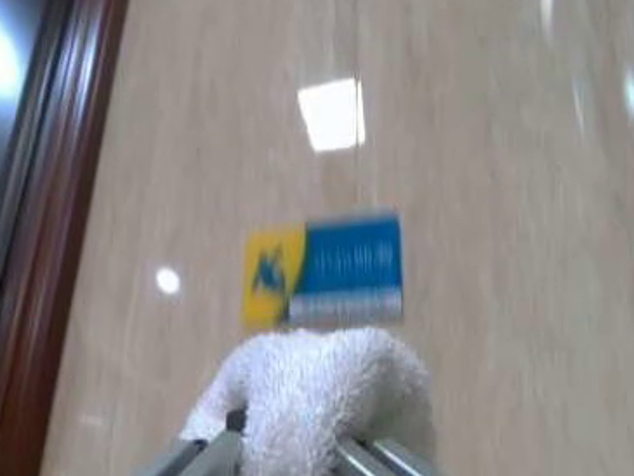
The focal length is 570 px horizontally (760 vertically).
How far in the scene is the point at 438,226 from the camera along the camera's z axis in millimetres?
411

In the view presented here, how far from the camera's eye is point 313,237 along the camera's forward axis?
0.428 m

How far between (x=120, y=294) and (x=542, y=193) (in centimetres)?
32.1

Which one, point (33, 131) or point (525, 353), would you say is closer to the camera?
point (525, 353)

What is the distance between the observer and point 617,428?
33.9 cm

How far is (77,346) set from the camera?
1.446 feet

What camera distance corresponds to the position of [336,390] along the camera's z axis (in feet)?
0.579

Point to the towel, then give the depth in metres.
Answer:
(310,395), 0.176 metres

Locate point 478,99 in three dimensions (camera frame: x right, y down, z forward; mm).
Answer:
(119, -78, 443)

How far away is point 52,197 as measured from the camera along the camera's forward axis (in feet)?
1.596

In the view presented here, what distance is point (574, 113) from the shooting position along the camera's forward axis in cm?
42.2

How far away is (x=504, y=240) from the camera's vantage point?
1.299 feet

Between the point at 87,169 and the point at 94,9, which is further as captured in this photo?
the point at 94,9

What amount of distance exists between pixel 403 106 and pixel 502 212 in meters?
0.101

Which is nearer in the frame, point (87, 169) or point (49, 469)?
point (49, 469)

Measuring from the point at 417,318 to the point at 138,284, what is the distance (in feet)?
0.728

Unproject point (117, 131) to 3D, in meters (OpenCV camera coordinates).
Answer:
(-0.189, -0.076, 0.519)

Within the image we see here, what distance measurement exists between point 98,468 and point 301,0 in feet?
1.142
